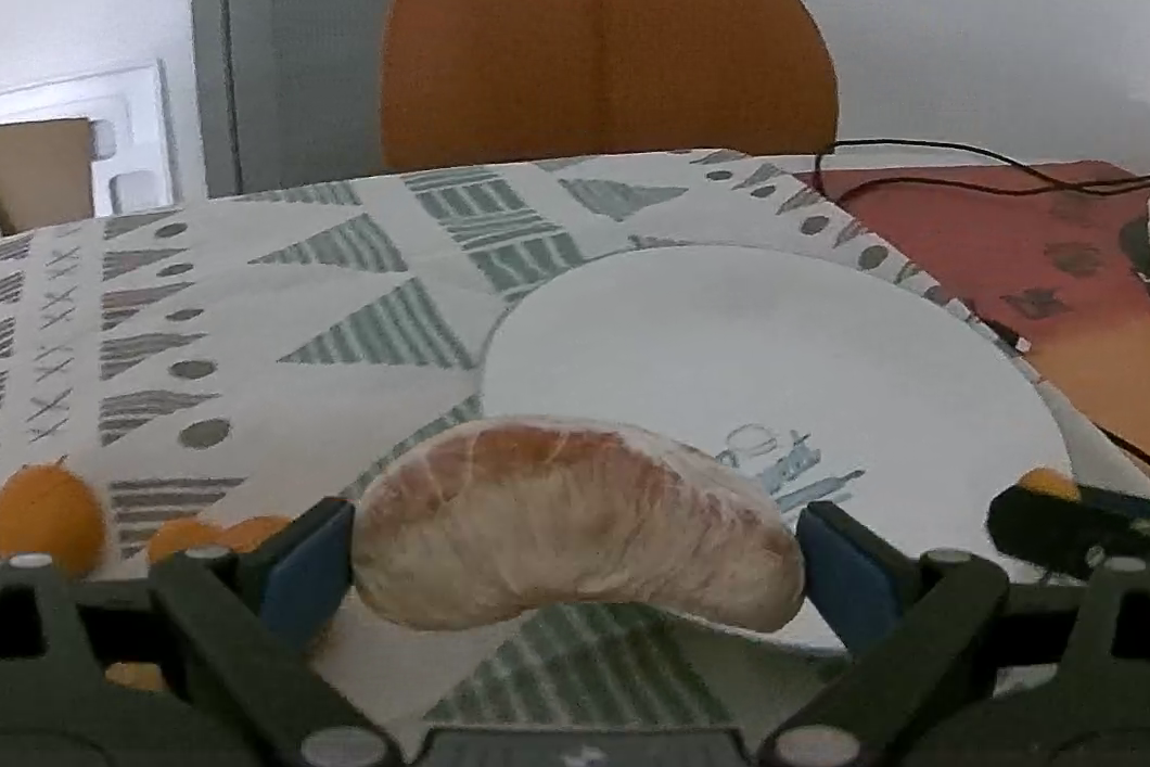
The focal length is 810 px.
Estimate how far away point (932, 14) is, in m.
0.913
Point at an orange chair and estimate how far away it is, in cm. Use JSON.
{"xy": [608, 32], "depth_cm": 74.5}
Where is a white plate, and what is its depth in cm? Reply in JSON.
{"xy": [763, 345], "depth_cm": 31.8}
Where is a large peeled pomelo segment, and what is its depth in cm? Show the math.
Pixel: (580, 536)
Opposite edges: (578, 420), (578, 604)
Apparent size = 604 - 420 = 184 px
Actual size: about 3.1 cm
Depth = focal length * actual size / apparent size = 810 * 3.1 / 184 = 13.6 cm
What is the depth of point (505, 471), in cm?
13.0
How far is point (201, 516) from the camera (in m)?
0.230
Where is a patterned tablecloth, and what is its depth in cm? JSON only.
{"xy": [156, 333], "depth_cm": 30.6}
